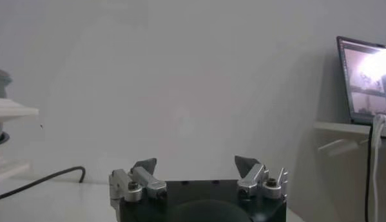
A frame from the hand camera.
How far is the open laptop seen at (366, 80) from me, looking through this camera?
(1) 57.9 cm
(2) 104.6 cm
1
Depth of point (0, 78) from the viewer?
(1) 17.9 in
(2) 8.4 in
2
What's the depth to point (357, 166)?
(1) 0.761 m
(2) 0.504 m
2
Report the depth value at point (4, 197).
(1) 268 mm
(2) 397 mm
2
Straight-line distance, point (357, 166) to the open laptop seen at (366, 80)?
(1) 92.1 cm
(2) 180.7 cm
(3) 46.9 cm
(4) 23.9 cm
4
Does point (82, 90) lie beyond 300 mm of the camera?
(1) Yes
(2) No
1
